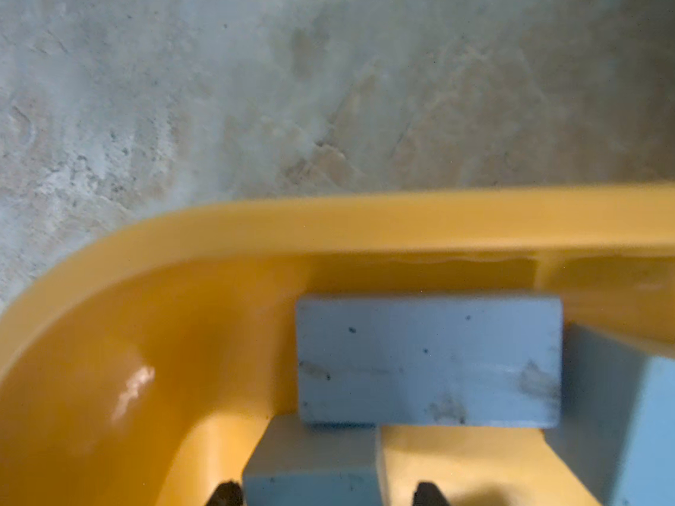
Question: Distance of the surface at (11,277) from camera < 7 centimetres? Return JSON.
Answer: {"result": false}

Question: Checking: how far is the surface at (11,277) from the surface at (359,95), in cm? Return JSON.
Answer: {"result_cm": 11.6}

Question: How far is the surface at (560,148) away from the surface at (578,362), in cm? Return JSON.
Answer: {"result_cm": 5.0}

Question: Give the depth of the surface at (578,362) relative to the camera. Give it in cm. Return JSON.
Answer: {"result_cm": 9.4}

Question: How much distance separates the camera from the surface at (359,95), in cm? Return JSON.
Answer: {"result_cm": 10.8}

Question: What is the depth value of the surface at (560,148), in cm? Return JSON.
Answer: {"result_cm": 10.4}

